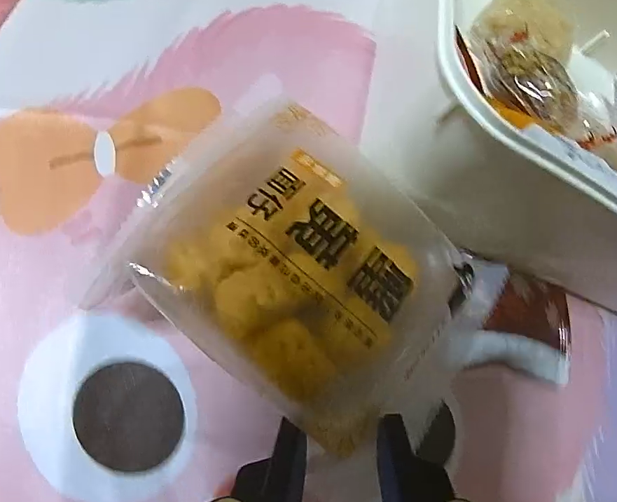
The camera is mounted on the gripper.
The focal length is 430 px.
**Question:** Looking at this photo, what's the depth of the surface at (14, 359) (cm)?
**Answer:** Maybe 12.4 cm.

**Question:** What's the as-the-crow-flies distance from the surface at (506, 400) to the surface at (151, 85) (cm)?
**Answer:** 21.0 cm or so.

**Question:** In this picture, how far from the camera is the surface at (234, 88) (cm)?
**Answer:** Looks like 17.8 cm.

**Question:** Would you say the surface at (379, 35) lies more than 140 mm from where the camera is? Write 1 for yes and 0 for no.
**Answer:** 1

